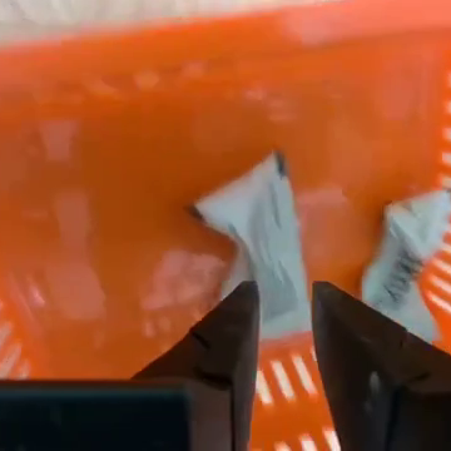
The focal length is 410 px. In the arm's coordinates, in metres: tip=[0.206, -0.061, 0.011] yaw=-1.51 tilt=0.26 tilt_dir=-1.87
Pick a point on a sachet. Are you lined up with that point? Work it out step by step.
Sachet: at (261, 238)
Where the gripper would land: (271, 276)
Offset right in the image ≈ -0.003 m
Offset up in the image ≈ 0.011 m
Image right, in the arm's axes = (cos(yaw), sin(yaw)) = (cos(-1.51), sin(-1.51)) = (0.061, -0.998)
Image up, in the arm's axes = (-sin(yaw), cos(yaw)) = (0.998, 0.061)
Move = offset right × image right + offset up × image up = -0.003 × (0.061, -0.998) + 0.011 × (0.998, 0.061) = (0.011, 0.004) m
Goal = tip + move = (0.206, -0.061) + (0.011, 0.004) = (0.217, -0.057) m
Length of the move = √(0.011² + 0.004²) = 0.012 m
Lined up (within 0.02 m)? 0.012 < 0.02, so yes
